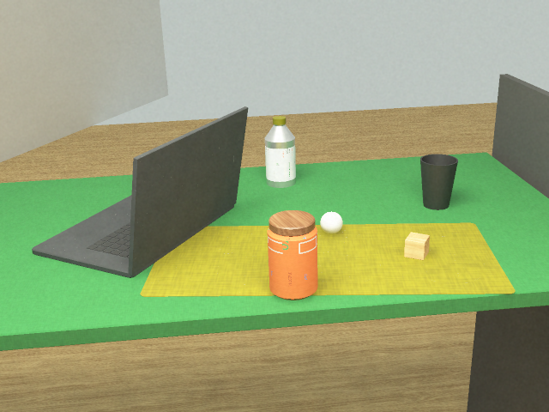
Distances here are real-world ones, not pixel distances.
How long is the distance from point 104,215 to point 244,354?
4.028 feet

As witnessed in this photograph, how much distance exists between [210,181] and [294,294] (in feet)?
1.11

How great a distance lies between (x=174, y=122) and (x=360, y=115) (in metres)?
1.60

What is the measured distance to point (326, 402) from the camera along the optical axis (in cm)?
214.9

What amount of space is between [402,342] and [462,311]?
1485 mm

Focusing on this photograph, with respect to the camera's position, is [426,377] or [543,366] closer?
[543,366]

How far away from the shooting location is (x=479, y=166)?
1581 mm

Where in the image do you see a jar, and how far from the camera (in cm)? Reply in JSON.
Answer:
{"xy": [292, 255], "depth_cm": 98.5}

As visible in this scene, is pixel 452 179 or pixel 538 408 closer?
pixel 452 179

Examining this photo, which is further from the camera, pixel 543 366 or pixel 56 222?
pixel 543 366

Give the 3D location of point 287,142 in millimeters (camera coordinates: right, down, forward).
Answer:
(30, -143, 1452)

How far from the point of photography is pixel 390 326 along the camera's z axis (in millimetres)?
2556

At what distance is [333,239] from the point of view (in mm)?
1225

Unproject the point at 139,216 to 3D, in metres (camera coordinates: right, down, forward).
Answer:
(-0.221, 0.018, 1.062)

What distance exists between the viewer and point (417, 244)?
3.692 ft

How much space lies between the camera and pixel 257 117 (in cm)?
564.8

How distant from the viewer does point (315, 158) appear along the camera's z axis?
4539 millimetres

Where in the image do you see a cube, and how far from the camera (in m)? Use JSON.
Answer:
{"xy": [417, 245], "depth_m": 1.126}

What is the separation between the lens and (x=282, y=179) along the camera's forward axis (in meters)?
1.48
